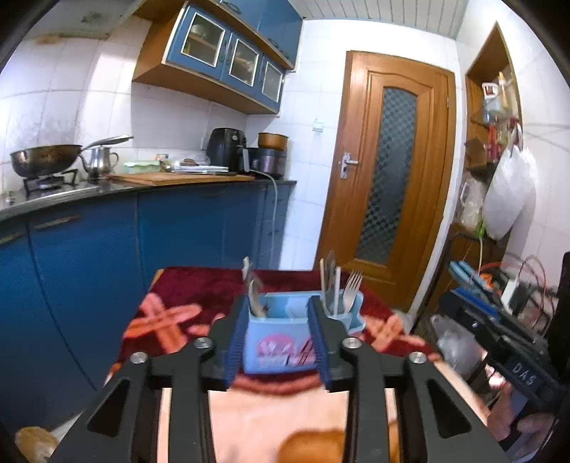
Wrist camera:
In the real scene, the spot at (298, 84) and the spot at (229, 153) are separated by 0.89 m, point to point.
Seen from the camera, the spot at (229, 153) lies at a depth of 1.19 m.
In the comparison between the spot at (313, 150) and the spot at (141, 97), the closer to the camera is the spot at (141, 97).
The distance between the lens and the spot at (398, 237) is 1.39 m.
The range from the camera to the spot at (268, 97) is 1.33 m.
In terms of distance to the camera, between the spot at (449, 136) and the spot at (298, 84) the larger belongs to the spot at (298, 84).
